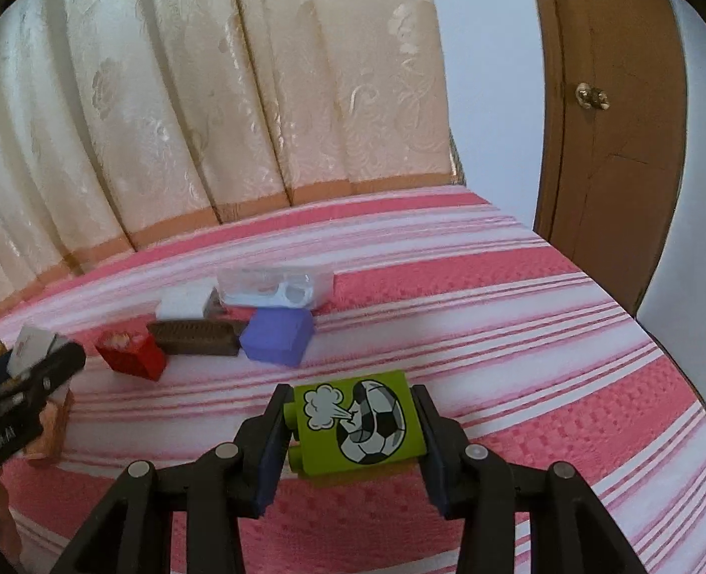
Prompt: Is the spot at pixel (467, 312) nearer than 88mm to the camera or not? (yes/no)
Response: No

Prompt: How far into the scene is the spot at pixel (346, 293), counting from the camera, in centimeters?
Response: 24.7

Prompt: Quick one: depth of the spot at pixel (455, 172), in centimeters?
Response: 44.4

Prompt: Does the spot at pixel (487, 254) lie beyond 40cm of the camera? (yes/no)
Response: No

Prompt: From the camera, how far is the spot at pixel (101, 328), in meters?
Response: 0.245

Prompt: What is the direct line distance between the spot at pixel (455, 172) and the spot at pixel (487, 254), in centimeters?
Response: 22.4

